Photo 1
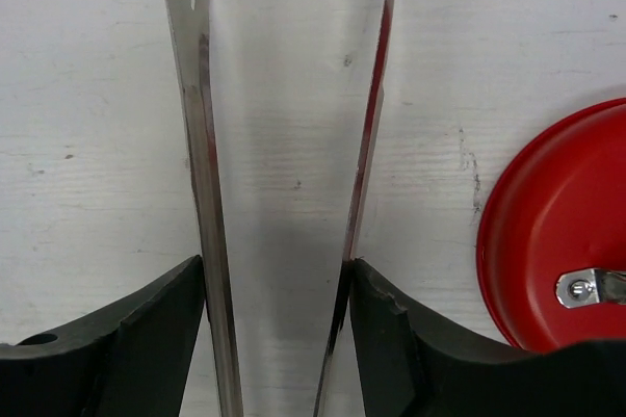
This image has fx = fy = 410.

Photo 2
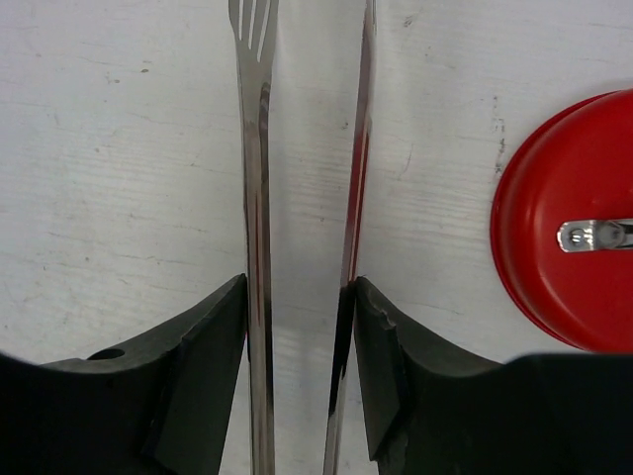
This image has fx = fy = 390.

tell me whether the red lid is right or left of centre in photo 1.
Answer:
Right.
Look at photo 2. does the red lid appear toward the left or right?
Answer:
Right.
